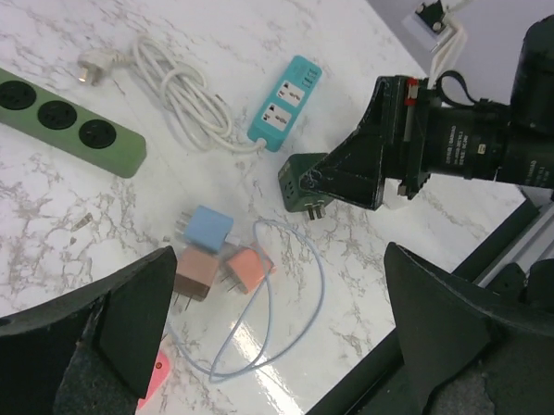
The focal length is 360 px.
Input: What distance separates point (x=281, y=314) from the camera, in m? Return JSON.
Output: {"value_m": 0.414}
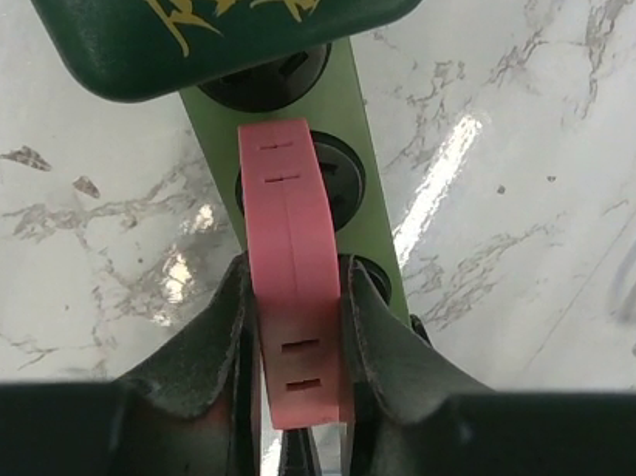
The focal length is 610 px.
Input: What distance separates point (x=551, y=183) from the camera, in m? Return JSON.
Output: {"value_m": 0.248}
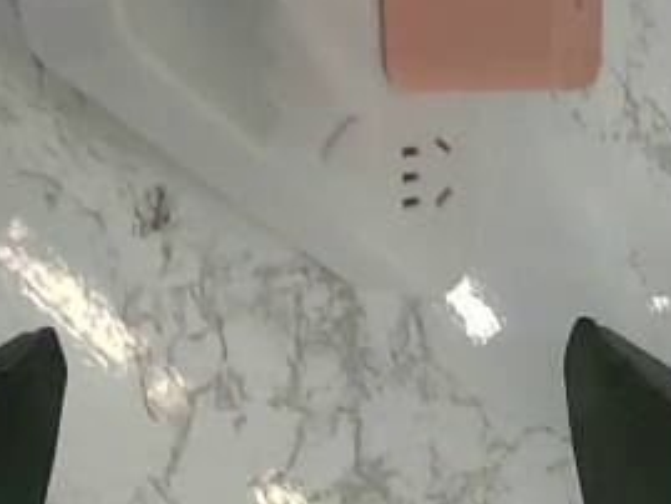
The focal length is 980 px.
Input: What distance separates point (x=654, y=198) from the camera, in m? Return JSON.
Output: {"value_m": 0.366}
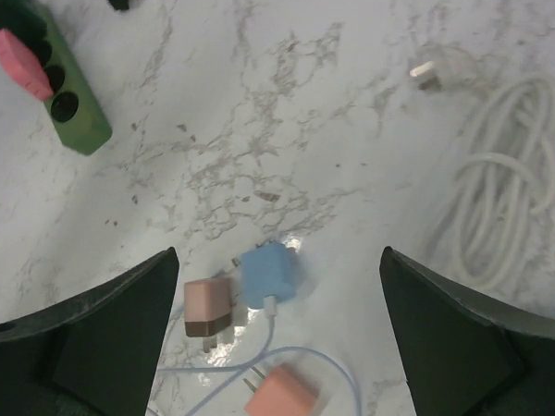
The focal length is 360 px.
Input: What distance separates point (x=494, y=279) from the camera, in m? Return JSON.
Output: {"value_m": 0.272}
